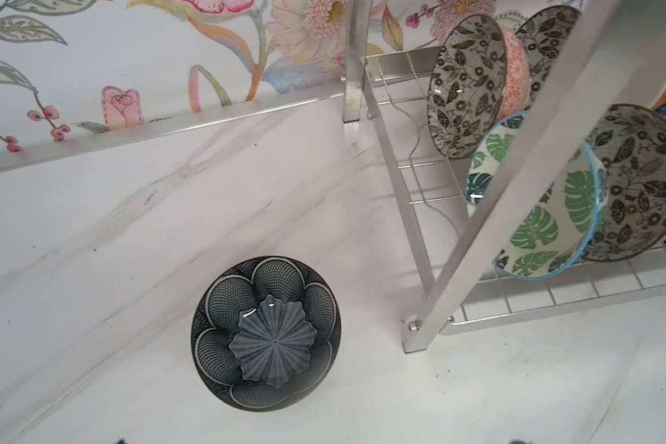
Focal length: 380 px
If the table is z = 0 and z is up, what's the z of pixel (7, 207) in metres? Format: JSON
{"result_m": 0.000}
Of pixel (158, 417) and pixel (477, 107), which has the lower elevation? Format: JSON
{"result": "pixel (158, 417)"}
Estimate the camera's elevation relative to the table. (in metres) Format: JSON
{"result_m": 0.336}
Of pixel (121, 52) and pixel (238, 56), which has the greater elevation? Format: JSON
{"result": "pixel (121, 52)"}
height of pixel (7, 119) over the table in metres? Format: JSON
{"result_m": 0.022}
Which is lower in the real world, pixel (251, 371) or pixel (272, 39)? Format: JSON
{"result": "pixel (251, 371)"}
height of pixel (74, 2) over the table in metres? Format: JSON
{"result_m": 0.120}
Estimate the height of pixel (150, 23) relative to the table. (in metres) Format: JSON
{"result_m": 0.090}
